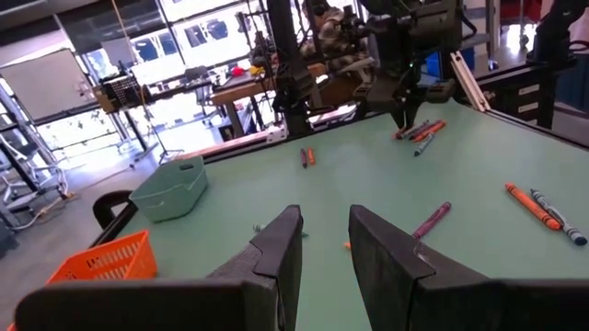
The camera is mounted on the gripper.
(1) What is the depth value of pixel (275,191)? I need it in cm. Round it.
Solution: approximately 53 centimeters
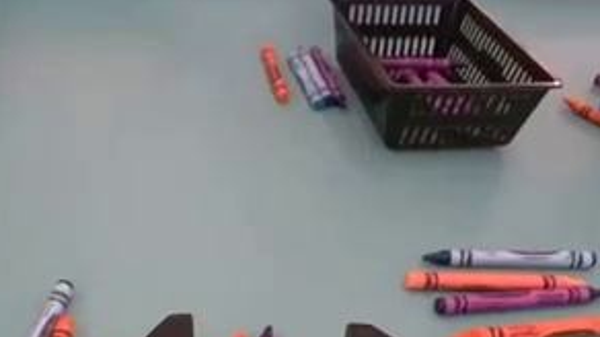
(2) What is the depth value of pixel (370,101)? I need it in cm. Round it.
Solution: approximately 45 centimeters
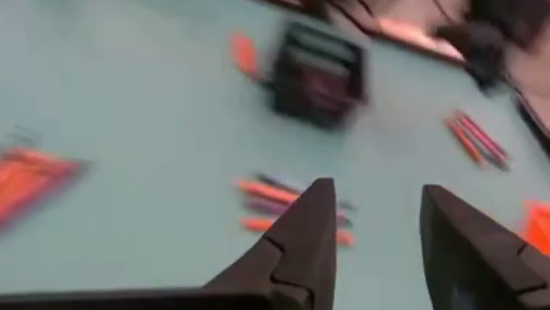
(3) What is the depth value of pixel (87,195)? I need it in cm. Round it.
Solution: approximately 36 centimeters
